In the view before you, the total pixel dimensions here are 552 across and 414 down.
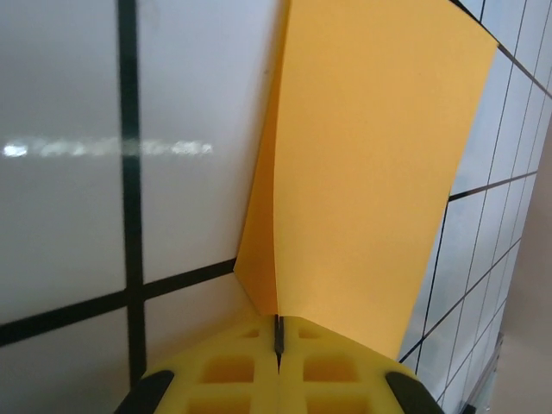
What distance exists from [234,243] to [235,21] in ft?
0.17

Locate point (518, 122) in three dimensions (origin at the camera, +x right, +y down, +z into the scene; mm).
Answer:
(234, -82, 323)

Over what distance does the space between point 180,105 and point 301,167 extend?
4.0 cm

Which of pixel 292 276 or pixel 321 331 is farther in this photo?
pixel 292 276

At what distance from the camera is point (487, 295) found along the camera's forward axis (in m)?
0.40

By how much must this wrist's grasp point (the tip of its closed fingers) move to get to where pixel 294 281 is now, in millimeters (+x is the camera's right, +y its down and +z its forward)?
(5, -12, 11)

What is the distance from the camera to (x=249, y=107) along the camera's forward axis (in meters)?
0.08

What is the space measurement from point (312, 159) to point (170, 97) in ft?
0.15

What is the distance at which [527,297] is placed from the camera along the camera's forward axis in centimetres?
59.2

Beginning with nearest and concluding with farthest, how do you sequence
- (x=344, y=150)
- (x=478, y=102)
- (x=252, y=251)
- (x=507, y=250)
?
(x=252, y=251), (x=344, y=150), (x=478, y=102), (x=507, y=250)

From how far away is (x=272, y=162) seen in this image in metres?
0.09

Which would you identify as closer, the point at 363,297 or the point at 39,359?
the point at 39,359

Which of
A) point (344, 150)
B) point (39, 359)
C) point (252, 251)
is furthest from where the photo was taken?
point (344, 150)

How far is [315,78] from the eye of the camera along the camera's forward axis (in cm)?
9.5

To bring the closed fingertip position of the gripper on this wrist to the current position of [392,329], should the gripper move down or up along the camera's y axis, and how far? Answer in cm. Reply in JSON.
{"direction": "down", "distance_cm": 2.9}

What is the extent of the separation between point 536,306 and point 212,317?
2.288 ft

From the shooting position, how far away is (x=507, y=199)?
14.38 inches

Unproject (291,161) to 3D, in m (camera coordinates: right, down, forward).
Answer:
(0.005, -0.013, 0.095)

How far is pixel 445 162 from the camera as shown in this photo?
0.19m

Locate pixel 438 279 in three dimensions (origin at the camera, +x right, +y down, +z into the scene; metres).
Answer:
(0.114, 0.048, 0.235)

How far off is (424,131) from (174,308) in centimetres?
13.4

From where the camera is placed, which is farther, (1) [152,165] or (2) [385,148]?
(2) [385,148]

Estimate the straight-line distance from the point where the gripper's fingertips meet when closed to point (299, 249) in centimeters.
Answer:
2.5

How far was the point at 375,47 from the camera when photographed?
0.11 meters

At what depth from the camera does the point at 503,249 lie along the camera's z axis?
0.42 metres

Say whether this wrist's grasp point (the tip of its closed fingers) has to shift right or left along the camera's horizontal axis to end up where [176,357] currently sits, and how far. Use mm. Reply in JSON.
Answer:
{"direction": "left", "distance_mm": 21}
